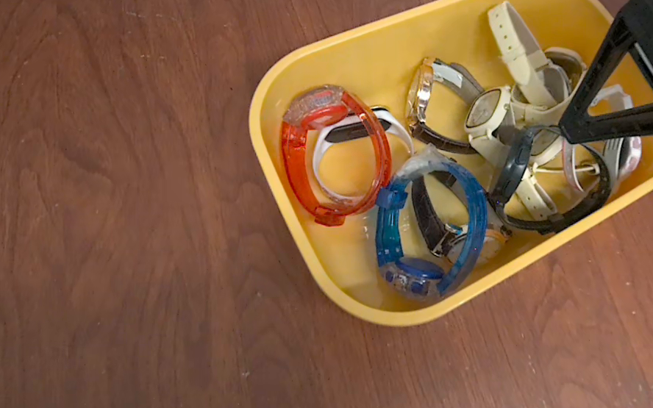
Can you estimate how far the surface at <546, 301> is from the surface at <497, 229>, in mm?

53mm or so.

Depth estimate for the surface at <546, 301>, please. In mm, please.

Maybe 294mm.

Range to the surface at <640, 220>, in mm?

Roughly 306mm.

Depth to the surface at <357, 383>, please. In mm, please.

Somewhere near 289mm.

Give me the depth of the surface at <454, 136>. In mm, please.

I'd estimate 334mm.

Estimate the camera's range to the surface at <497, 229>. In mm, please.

The depth is 303mm.

